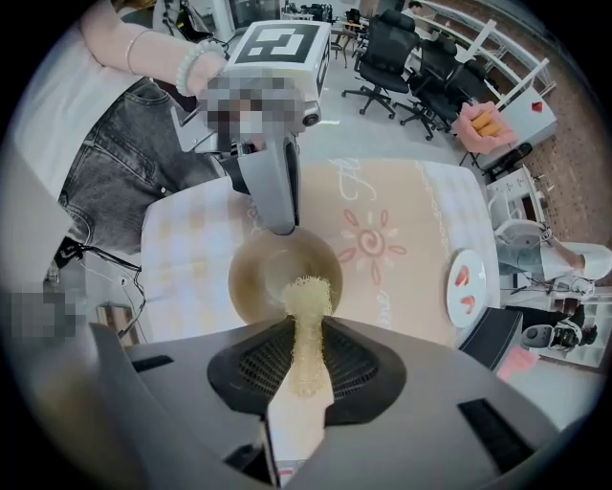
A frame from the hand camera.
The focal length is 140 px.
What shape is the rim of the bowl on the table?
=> Round
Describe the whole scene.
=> A gripper holds a pale yellow, stringy item near a bowl on a cloth-covered table, while a second gripper device with a black and white marker reaches in from the far side. A person in dark jeans stands at the table. Behind it is a room with black office chairs and white shelving.
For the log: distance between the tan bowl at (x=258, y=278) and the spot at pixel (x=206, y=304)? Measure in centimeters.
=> The distance is about 10.2 cm.
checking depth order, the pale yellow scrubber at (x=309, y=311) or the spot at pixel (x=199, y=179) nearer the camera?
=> The nearer one is the pale yellow scrubber at (x=309, y=311).
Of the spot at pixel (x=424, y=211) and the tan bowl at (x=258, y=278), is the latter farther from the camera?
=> no
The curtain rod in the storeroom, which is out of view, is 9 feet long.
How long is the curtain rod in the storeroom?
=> The curtain rod in the storeroom is 9 feet long.
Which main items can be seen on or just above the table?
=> A bowl, a small white plate with reddish pieces on it, and a pale yellow stringy item held by a gripper are in view.
